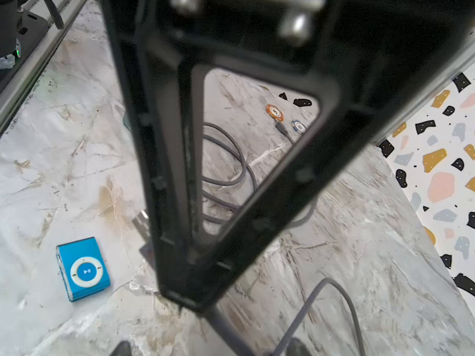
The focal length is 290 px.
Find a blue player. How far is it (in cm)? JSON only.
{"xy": [83, 268], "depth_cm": 21.6}
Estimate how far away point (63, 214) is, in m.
0.246
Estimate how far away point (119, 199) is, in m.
0.280
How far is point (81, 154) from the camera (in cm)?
28.9
